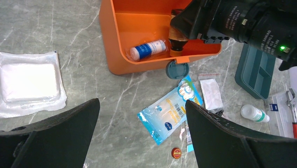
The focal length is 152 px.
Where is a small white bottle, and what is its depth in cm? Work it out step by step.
Location: (254, 113)
Endpoints: (240, 108), (269, 119)
Size in pixels = sqrt((269 - 240)**2 + (119 - 108)**2) = 31 px
Physical size ~ 10.4 cm
Distance from the camera = focal length * physical size / size in pixels = 152 * 10.4 / 31 = 51.0 cm
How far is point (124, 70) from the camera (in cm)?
28.4
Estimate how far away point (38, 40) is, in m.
0.283
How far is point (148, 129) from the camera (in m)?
0.355
